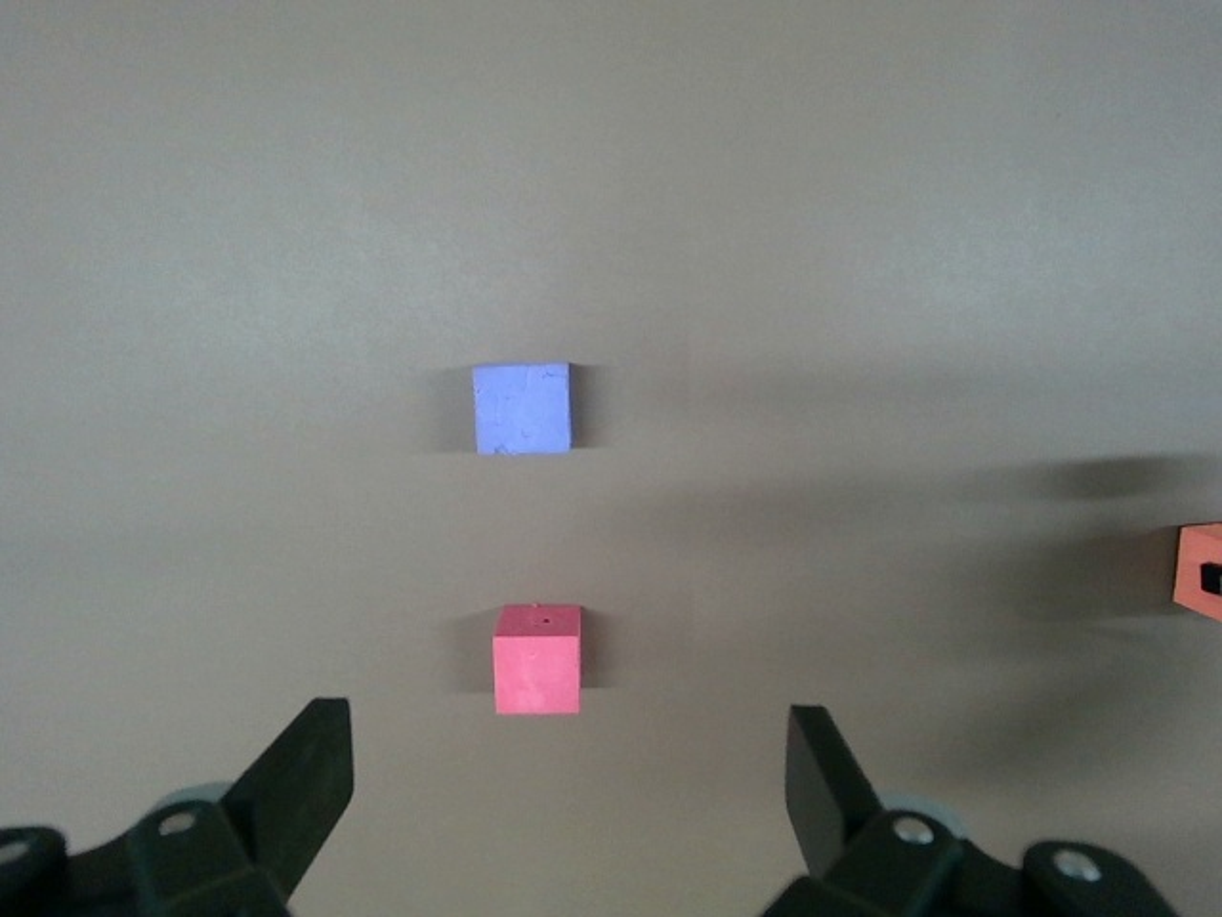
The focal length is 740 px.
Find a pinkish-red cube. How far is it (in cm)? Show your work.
Position in the image: (537, 644)
Edges: (536, 604), (536, 713)
Size in pixels = 713 - 604 = 109 px
Real size ≈ 8.0 cm
Depth = focal length · real size / size in pixels = 740 · 8.0 / 109 = 54.3 cm
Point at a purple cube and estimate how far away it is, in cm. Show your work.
Position in the image: (524, 411)
Edges: (476, 410), (570, 407)
Size in pixels = √((570 - 476)² + (410 - 407)²) = 94 px
Real size ≈ 6.1 cm
Depth = focal length · real size / size in pixels = 740 · 6.1 / 94 = 48.0 cm
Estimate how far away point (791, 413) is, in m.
0.553
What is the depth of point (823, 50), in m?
0.507
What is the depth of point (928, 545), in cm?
57.5
